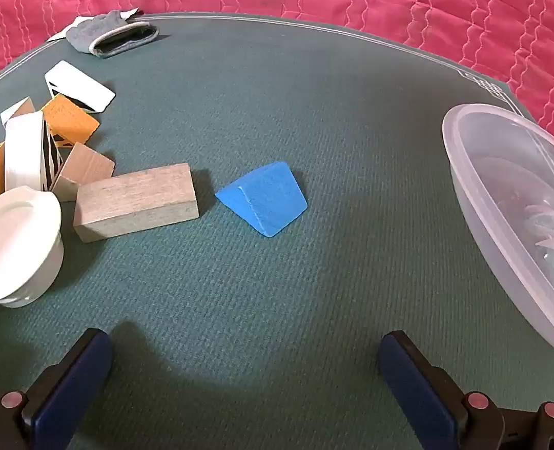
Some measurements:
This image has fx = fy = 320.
**What's the distance from my viewpoint to the spot at pixel (x=433, y=296)?**
13.2 centimeters

**At what distance from the camera does the spot at pixel (x=269, y=184) appear?**
14.3 centimeters

**What is the Euclidean distance between the spot at pixel (x=228, y=151) and the spot at pixel (x=79, y=55)?**
30.0 centimeters

